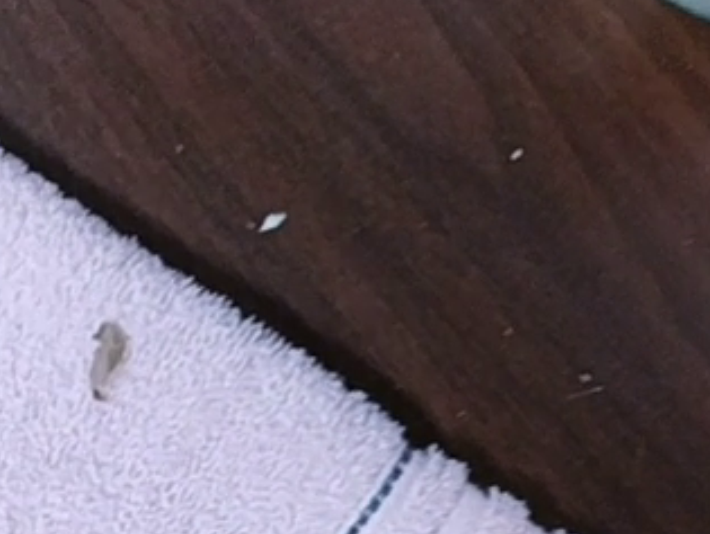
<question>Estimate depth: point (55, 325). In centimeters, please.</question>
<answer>Roughly 15.7 cm.</answer>
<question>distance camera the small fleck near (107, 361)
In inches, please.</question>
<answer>The depth is 6.1 in.</answer>
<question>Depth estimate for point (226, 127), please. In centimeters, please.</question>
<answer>I'd say 16.4 cm.</answer>
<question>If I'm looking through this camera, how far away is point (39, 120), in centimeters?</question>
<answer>Roughly 16.6 cm.</answer>
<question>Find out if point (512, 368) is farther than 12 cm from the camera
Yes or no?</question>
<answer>Yes</answer>
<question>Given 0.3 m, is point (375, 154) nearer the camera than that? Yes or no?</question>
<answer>Yes</answer>
